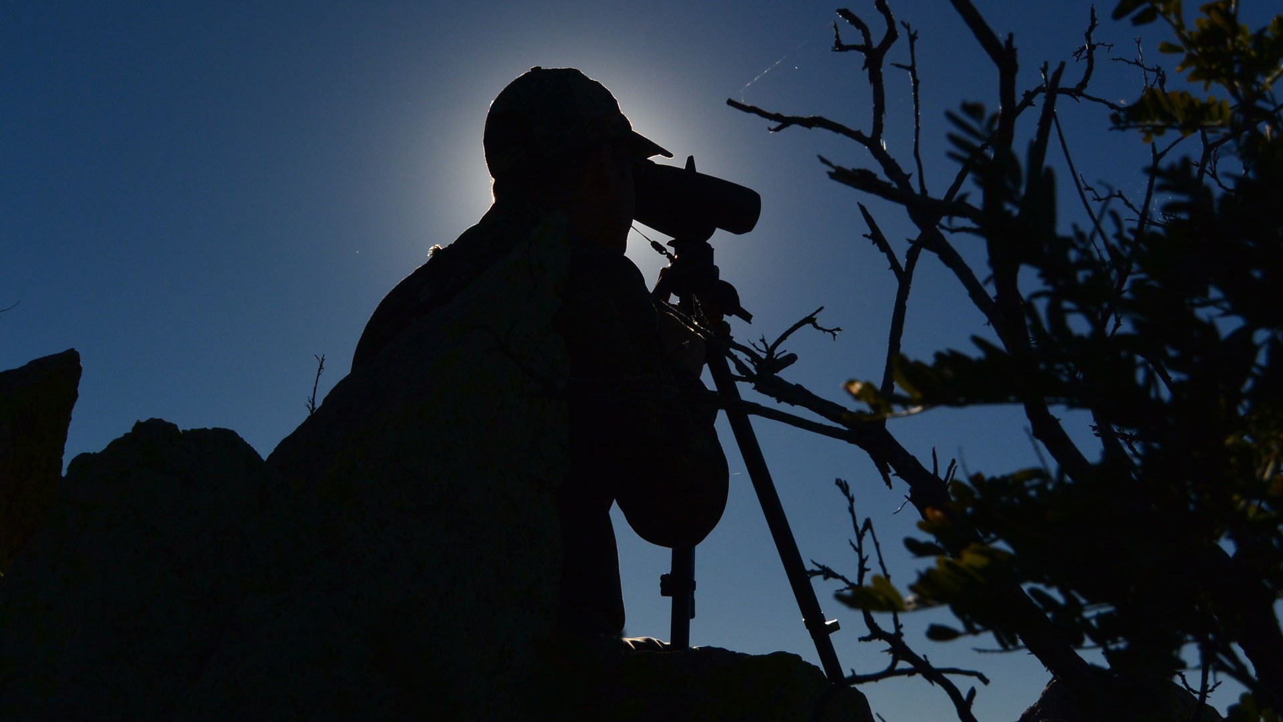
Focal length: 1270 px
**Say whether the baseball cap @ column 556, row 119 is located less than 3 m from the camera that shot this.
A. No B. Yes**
B

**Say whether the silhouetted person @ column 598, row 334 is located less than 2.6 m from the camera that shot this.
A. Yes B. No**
A

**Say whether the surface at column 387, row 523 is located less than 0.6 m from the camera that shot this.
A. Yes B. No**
B

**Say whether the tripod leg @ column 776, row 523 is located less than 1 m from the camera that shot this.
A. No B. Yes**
A

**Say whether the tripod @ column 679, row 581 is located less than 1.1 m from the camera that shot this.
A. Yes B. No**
B

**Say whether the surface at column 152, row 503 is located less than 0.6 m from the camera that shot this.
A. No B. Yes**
A

